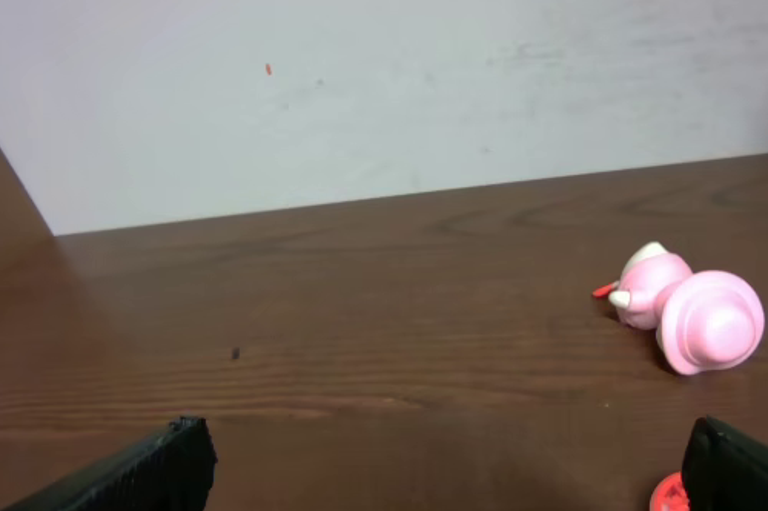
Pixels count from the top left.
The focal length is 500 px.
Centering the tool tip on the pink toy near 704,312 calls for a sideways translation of 15.6 cm right.
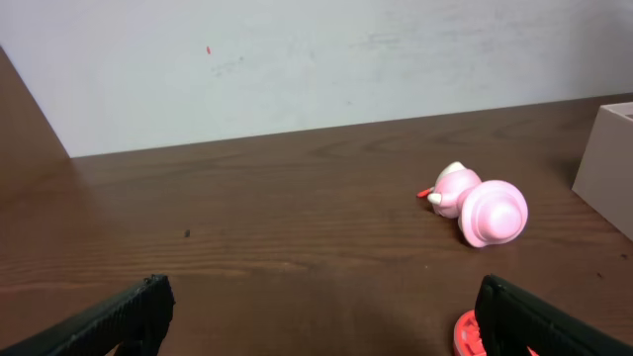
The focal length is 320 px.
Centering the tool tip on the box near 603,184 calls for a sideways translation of 28.9 cm right.
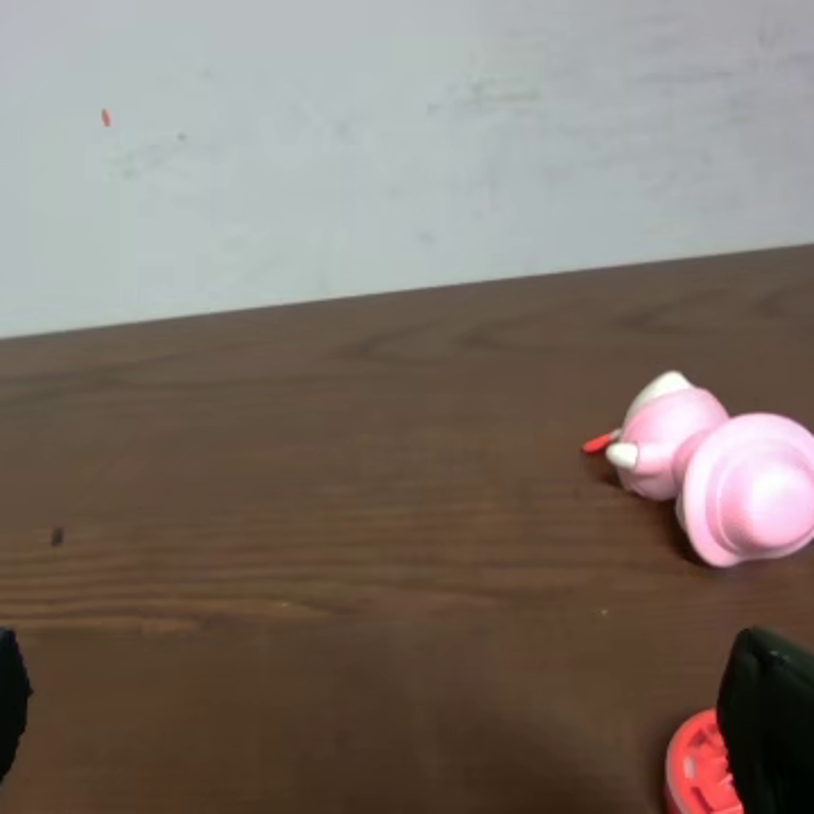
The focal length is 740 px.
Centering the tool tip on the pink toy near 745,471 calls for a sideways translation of 15.5 cm right.
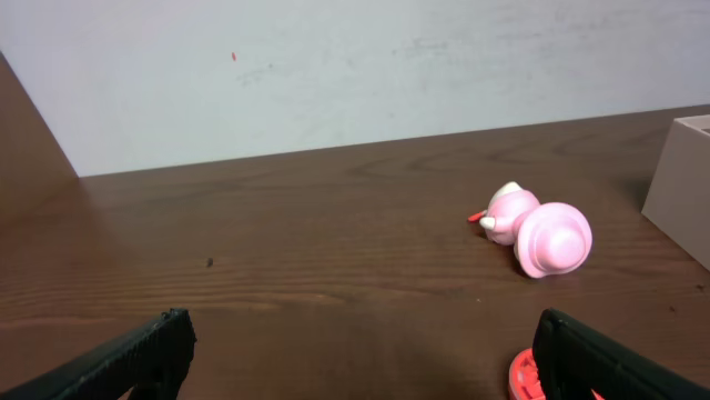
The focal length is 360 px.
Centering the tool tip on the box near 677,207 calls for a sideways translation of 28.9 cm right.
